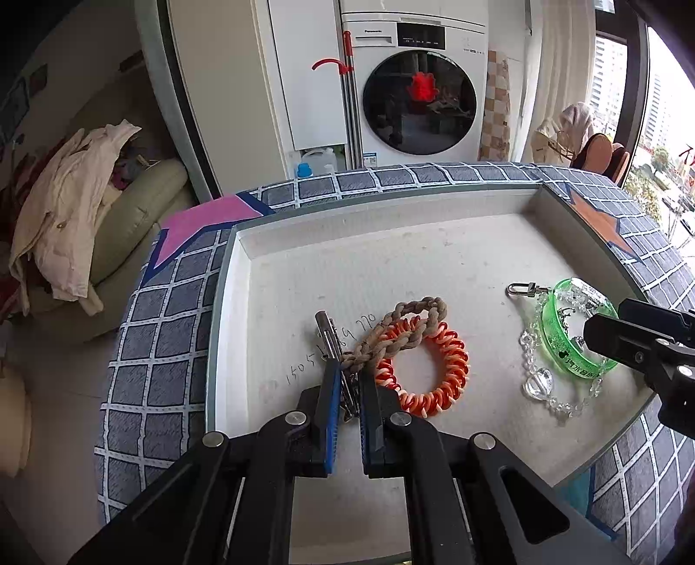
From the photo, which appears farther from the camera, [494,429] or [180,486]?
[494,429]

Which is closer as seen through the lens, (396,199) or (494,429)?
(494,429)

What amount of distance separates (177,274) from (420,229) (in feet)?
0.745

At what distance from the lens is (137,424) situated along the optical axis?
5.07 inches

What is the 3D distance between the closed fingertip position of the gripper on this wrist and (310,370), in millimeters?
28

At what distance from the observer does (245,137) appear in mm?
701

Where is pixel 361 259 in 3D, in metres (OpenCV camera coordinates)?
(0.008, -0.028, 0.196)

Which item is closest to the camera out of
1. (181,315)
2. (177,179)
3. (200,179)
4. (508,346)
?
(508,346)

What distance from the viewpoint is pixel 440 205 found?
0.674 ft

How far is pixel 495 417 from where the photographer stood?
0.117 m

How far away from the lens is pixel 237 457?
6.1 centimetres

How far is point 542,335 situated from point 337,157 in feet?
3.850

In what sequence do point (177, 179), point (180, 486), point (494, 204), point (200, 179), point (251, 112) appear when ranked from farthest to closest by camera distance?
point (200, 179) → point (177, 179) → point (251, 112) → point (494, 204) → point (180, 486)

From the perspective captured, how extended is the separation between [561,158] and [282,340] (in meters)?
1.098

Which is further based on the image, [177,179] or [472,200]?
[177,179]

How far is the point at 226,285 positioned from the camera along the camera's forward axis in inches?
6.15

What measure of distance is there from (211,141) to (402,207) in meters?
0.823

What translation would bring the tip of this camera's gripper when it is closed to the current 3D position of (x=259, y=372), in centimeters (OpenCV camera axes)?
(-5.3, 1.0, 1.7)

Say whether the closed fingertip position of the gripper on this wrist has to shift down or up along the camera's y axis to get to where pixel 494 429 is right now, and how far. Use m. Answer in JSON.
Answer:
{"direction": "down", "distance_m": 0.034}

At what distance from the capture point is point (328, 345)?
0.144 m

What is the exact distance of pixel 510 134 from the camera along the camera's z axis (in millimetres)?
1021

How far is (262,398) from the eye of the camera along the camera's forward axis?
0.451 feet

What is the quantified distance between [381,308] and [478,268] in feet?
0.268

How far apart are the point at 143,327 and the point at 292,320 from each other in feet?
0.472

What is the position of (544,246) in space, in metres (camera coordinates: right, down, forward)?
(0.176, -0.046, 0.194)

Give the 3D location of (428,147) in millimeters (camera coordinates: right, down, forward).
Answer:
(348, -667, 1030)

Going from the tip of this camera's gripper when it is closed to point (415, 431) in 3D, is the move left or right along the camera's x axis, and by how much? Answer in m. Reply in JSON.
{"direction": "right", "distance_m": 0.019}
